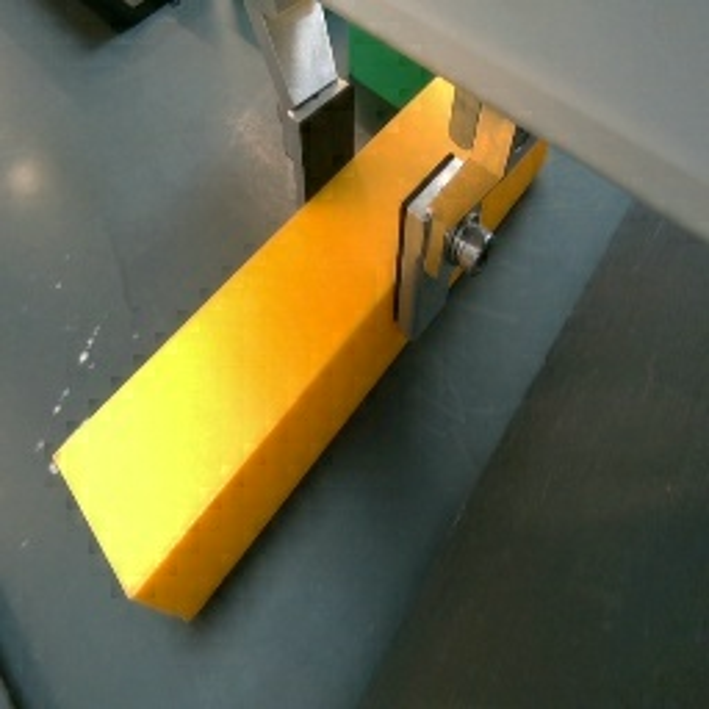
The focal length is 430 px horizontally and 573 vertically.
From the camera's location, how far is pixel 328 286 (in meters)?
0.122

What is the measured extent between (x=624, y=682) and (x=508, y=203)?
0.138m

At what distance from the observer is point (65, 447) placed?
104mm

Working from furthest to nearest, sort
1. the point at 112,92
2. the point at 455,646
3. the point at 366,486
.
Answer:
1. the point at 112,92
2. the point at 366,486
3. the point at 455,646

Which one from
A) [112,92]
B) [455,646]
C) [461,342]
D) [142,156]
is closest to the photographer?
[455,646]

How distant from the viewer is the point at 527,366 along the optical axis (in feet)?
0.527

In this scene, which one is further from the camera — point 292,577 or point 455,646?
point 292,577

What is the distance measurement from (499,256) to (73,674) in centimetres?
18.5

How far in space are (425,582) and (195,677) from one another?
70mm

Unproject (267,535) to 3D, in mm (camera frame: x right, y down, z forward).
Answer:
(-26, 44, 140)

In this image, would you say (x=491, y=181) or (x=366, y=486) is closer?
(x=491, y=181)

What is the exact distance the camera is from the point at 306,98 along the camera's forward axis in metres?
0.130

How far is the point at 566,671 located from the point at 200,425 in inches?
3.53

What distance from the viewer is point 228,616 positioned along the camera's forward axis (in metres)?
0.131

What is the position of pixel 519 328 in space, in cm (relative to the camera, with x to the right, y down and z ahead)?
(6.7, -0.8, 16.7)

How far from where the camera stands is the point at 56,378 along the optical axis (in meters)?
0.165

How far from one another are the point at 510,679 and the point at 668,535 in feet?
0.131

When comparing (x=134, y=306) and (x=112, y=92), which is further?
(x=112, y=92)

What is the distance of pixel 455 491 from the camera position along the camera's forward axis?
143mm

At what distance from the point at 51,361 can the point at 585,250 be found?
220 millimetres

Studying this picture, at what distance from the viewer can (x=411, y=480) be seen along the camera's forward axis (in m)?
0.145

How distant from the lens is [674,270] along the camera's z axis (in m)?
0.137

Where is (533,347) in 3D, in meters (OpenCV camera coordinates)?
(0.071, -0.002, 0.164)
